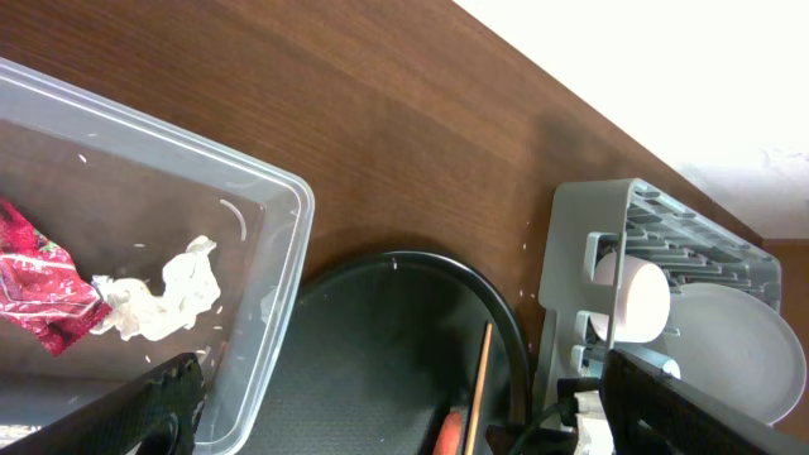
Q1. Which side should the white tissue at pixel (144, 315) be moved toward, right or left in this photo, to come in line with the gripper?
A1. Right

Q2. Is the gripper positioned left of the red wrapper at pixel (52, 303)? Write 1 for yes and 0 for no.
A2. 0

Q3. Does the gripper overshoot the white tissue at pixel (144, 315) with its fingertips when it advances 0.1 m in its pointing direction? Write 1 for yes and 0 for no.
A3. 0

